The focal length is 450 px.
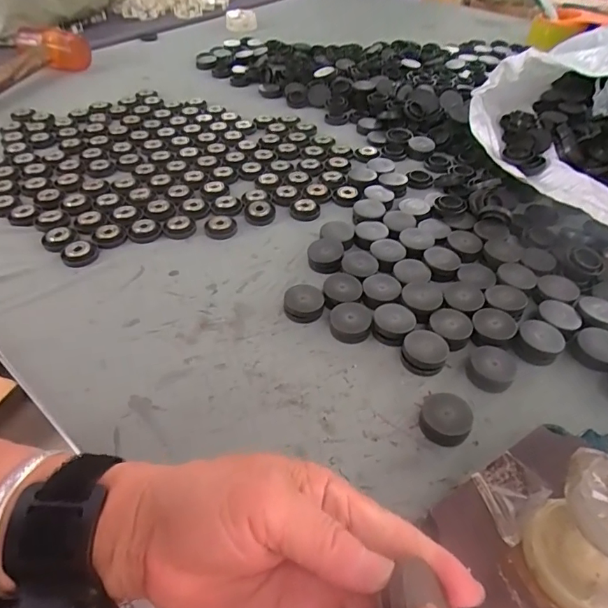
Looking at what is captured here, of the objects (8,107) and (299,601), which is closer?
(299,601)

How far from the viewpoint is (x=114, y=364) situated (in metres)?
0.349

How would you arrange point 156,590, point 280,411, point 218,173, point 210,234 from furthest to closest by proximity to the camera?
point 218,173 > point 210,234 > point 280,411 > point 156,590

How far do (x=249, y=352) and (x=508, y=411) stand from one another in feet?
0.631

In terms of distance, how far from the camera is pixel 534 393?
1.071ft

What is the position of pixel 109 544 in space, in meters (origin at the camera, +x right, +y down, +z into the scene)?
(-0.080, 0.100, 0.188)

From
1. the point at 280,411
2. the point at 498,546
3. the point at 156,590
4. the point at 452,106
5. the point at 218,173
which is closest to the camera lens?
the point at 156,590

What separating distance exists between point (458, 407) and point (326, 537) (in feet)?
0.539

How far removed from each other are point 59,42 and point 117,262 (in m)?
0.562

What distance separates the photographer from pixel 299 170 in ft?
1.798

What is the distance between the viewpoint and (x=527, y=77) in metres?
0.507

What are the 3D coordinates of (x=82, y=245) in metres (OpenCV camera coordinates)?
(-0.211, -0.056, 0.433)

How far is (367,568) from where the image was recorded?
168 mm

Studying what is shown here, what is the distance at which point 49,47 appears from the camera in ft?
2.484

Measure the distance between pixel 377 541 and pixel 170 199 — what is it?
1.360ft

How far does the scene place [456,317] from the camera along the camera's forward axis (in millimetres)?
364

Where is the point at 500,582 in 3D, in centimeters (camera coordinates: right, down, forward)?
(9.3, 13.2, 21.5)

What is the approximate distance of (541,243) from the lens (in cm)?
44.5

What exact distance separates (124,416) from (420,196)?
0.369 meters

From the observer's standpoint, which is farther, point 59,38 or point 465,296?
point 59,38

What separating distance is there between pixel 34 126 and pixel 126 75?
0.294m

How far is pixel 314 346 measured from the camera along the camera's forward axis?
0.360 metres
